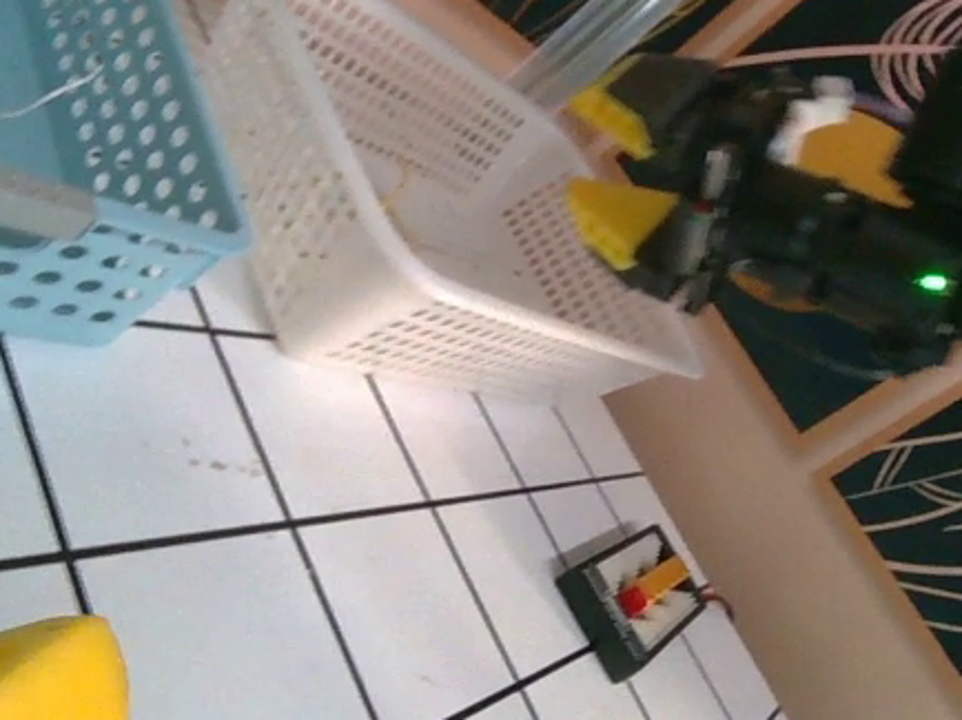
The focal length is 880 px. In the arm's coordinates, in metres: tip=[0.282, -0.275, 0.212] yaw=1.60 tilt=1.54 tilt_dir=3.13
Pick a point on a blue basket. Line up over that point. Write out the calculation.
Blue basket: at (49, 222)
Going straight down, the gripper lands: below the picture
Gap right in the picture ≈ -0.085 m
Gap up in the picture ≈ 0.175 m
Picture right, in the arm's axes = (cos(yaw), sin(yaw)) = (cos(1.60), sin(1.60)) = (-0.029, 1.000)
Picture up, in the arm's axes = (-sin(yaw), cos(yaw)) = (-1.000, -0.029)
Move = gap right × picture right + gap up × picture up = -0.085 × (-0.029, 1.000) + 0.175 × (-1.000, -0.029) = (-0.173, -0.090) m
Goal = tip + move = (0.282, -0.275) + (-0.173, -0.090) = (0.109, -0.365) m
Distance to move = √((-0.173)² + (-0.090)²) = 0.195 m
Lined up to begin with (within 0.02 m)? 0.195 ≥ 0.02, so no
